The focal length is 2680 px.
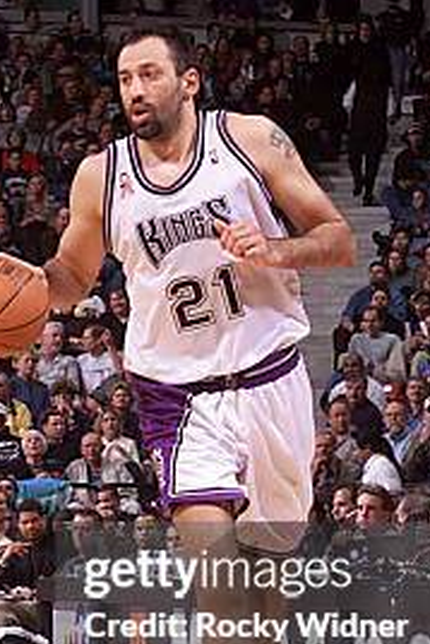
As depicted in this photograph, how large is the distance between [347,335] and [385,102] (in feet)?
22.6

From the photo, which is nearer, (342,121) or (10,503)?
(10,503)

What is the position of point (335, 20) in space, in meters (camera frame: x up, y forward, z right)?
(3.74, 33.29, 1.49)

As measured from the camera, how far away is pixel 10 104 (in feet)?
89.3

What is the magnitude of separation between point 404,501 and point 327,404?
6166 mm

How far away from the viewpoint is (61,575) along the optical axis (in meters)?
15.4

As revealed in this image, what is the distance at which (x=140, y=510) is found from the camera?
53.4 ft

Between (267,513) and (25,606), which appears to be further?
(25,606)

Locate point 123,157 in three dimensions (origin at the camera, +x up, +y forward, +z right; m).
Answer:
(0.49, 7.93, -0.27)

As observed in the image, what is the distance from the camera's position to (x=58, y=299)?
8.04m

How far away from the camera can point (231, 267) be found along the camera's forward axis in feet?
25.5

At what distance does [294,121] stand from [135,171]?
68.2 ft

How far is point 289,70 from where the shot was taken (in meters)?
28.8

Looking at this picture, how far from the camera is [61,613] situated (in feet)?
49.5

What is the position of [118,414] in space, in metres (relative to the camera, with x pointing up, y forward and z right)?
(-0.63, 18.25, -0.65)

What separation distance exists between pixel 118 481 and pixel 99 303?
181 inches

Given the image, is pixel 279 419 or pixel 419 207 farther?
pixel 419 207

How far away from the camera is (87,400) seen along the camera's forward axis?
19.2m

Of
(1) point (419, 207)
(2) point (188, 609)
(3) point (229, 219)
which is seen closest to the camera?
(3) point (229, 219)

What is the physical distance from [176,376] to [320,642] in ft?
17.3

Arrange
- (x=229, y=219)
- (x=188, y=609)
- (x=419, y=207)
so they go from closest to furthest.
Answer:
(x=229, y=219) → (x=188, y=609) → (x=419, y=207)

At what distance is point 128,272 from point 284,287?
463 mm

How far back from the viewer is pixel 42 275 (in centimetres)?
797
